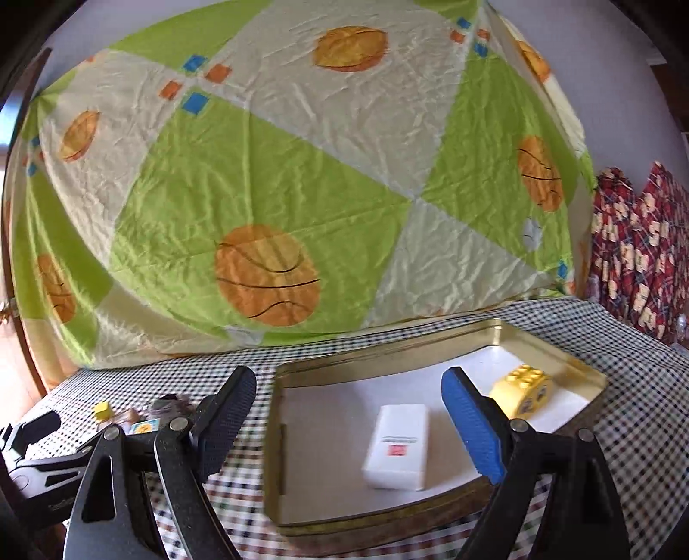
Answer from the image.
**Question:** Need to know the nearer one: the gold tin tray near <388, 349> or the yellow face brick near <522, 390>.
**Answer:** yellow face brick

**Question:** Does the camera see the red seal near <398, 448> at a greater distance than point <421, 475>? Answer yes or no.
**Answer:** yes

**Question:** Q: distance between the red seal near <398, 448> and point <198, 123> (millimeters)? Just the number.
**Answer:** 482

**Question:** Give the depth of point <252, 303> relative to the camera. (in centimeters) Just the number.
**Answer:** 37.8

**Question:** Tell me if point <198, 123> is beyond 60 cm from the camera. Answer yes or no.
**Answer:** no

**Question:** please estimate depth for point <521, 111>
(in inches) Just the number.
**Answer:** 14.0

